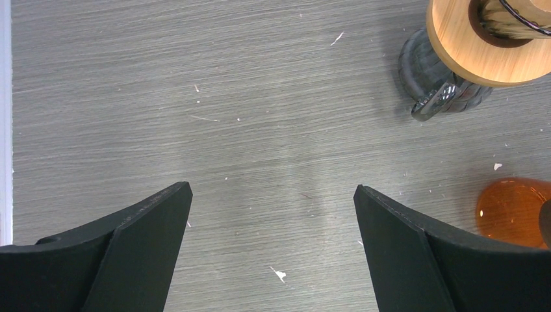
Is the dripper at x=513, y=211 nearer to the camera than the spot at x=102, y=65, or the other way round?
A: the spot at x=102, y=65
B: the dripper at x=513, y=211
B
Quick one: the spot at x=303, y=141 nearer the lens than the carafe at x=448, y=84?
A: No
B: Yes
A
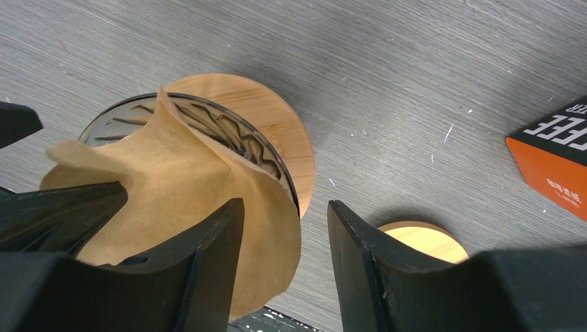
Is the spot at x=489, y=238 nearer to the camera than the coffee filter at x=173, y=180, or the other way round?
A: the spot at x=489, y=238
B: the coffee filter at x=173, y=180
B
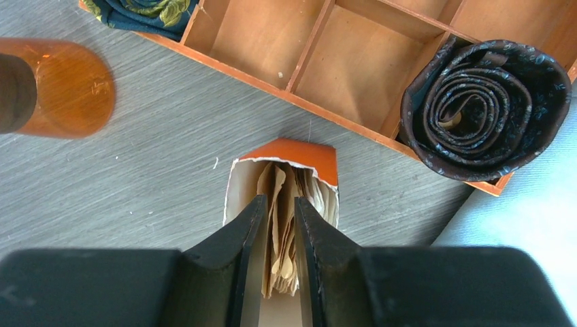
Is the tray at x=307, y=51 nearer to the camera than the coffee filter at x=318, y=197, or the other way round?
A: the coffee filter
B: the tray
A
